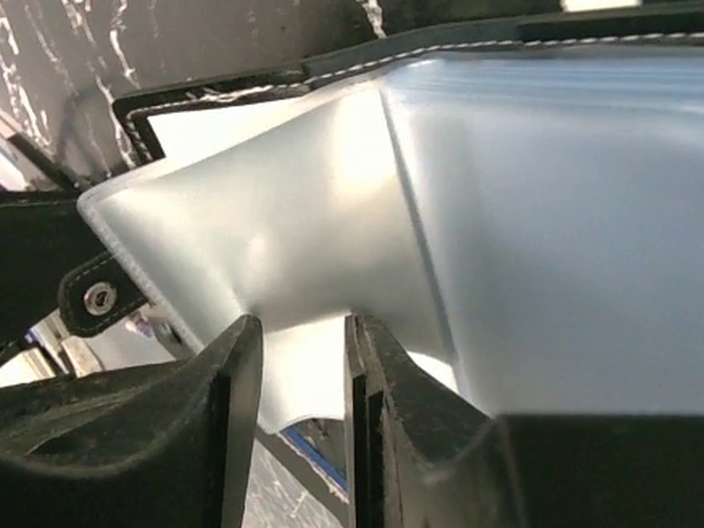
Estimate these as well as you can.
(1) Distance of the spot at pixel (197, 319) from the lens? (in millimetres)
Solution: 153 mm
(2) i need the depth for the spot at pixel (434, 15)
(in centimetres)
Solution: 10.9 cm
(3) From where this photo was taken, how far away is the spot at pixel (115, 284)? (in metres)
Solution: 0.188 m
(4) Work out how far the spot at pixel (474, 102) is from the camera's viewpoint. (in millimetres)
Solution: 102 mm
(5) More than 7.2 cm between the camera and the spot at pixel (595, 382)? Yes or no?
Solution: yes
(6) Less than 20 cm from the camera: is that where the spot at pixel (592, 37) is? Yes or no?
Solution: yes
